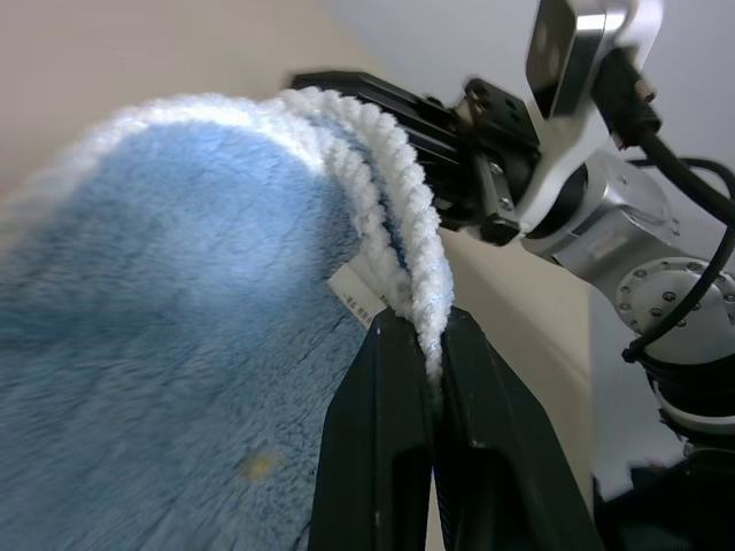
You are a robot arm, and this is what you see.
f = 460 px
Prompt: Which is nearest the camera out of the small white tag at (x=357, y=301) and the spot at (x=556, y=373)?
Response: the small white tag at (x=357, y=301)

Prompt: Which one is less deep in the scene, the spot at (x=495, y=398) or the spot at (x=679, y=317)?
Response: the spot at (x=495, y=398)

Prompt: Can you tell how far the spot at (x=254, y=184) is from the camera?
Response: 9.7 cm

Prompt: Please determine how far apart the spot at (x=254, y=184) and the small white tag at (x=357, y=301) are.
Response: 3.7 cm

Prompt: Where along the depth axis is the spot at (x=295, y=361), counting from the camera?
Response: 11.3 cm

